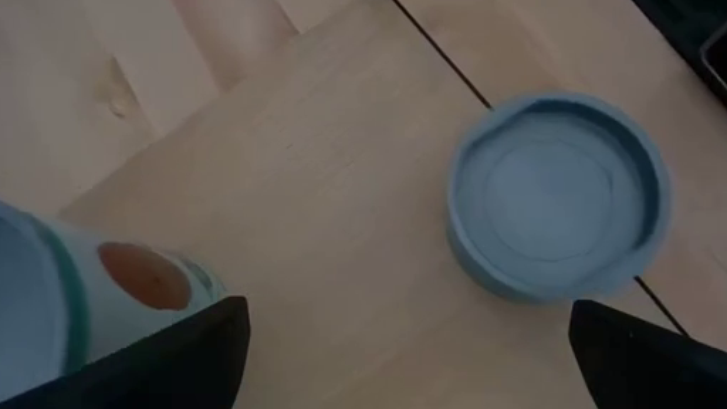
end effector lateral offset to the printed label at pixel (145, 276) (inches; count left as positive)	2.9
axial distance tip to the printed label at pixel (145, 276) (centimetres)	1.8
